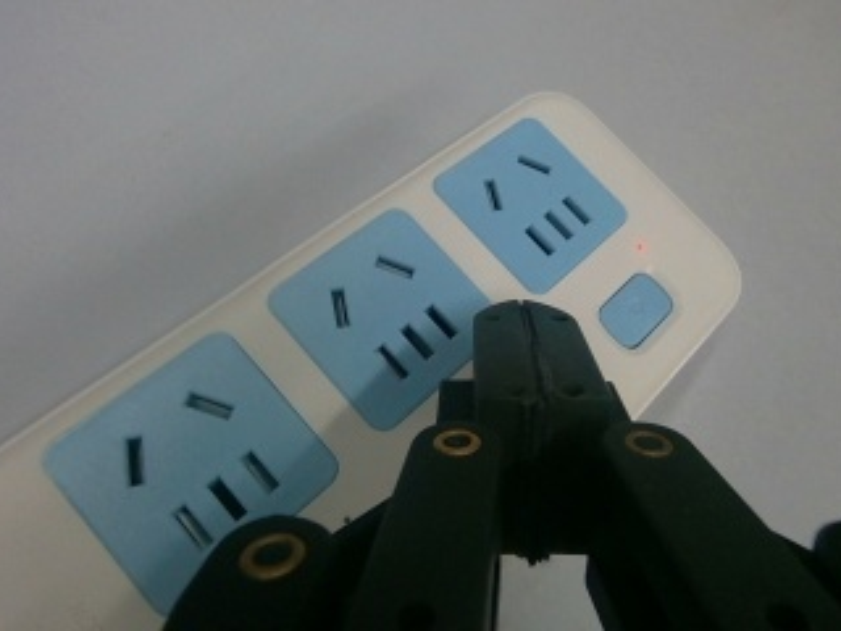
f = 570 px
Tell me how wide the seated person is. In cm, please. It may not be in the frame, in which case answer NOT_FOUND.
NOT_FOUND
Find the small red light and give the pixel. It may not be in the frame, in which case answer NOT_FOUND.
647,269
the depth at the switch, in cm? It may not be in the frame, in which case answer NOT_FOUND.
The z-distance from the camera to the switch is 12.5 cm.
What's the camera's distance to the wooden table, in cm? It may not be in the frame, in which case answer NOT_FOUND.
NOT_FOUND
